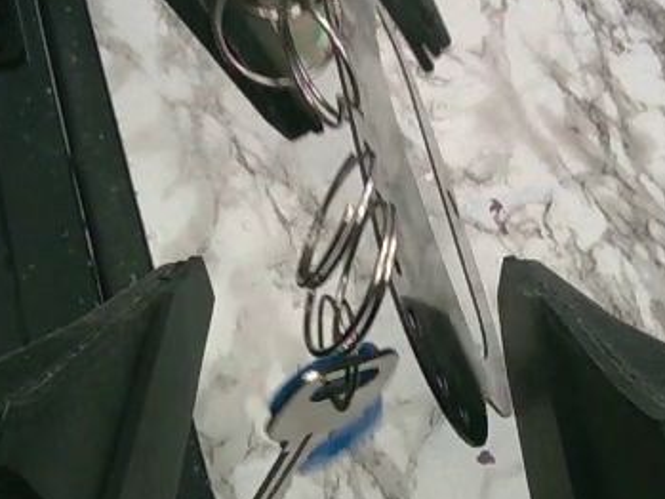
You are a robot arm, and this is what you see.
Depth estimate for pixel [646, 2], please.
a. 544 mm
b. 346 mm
a
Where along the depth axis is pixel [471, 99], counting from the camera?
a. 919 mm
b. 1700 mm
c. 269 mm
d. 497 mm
d
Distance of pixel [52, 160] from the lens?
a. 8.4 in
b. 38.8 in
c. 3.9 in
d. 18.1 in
d
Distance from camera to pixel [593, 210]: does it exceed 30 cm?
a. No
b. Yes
b
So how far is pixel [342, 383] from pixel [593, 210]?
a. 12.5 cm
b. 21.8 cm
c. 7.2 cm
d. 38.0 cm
d
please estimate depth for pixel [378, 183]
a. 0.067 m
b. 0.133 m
b
